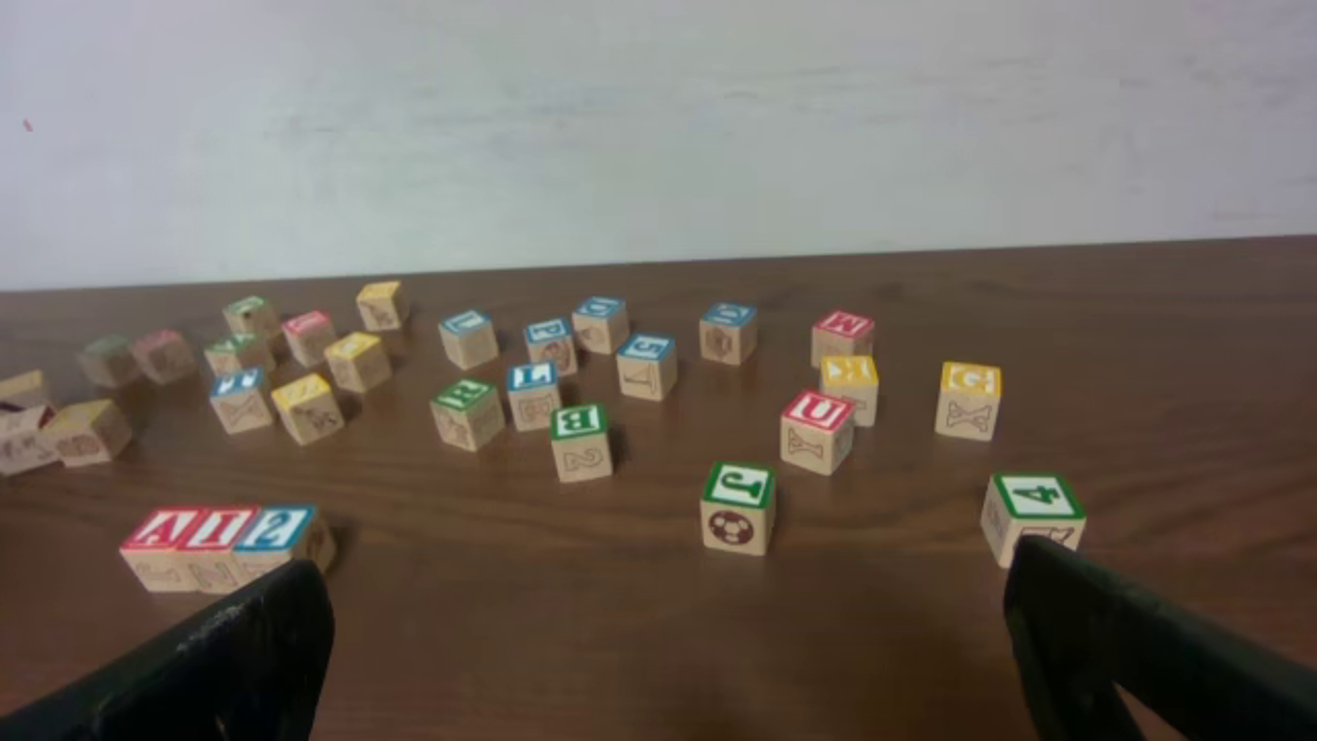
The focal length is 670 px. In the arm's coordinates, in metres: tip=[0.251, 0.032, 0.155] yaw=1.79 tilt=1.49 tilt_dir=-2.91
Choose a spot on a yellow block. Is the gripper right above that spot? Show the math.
Yellow block: pixel (968, 379)
Where the gripper would land: below the image
Error right in the image ≈ 0.161 m
Error up in the image ≈ 0.254 m
Image right, in the arm's axes = (cos(yaw), sin(yaw)) = (cos(1.79), sin(1.79)) = (-0.217, 0.976)
Image up, in the arm's axes = (-sin(yaw), cos(yaw)) = (-0.976, -0.217)
Move = error right × image right + error up × image up = 0.161 × (-0.217, 0.976) + 0.254 × (-0.976, -0.217) = (-0.283, 0.102) m
Goal = tip + move = (0.251, 0.032) + (-0.283, 0.102) = (-0.032, 0.134) m
Length of the move = √((-0.283)² + 0.102²) = 0.301 m
Lined up (within 0.02 m)? 0.301 ≥ 0.02, so no
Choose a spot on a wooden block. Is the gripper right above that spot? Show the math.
Wooden block: pixel (815, 414)
Where the gripper would land: below the image
Error right in the image ≈ 0.072 m
Error up in the image ≈ 0.232 m
Image right, in the arm's axes = (cos(yaw), sin(yaw)) = (cos(1.79), sin(1.79)) = (-0.217, 0.976)
Image up, in the arm's axes = (-sin(yaw), cos(yaw)) = (-0.976, -0.217)
Move = error right × image right + error up × image up = 0.072 × (-0.217, 0.976) + 0.232 × (-0.976, -0.217) = (-0.242, 0.020) m
Goal = tip + move = (0.251, 0.032) + (-0.242, 0.020) = (0.009, 0.052) m
Length of the move = √((-0.242)² + 0.020²) = 0.243 m
Lined up (within 0.02 m)? 0.243 ≥ 0.02, so no
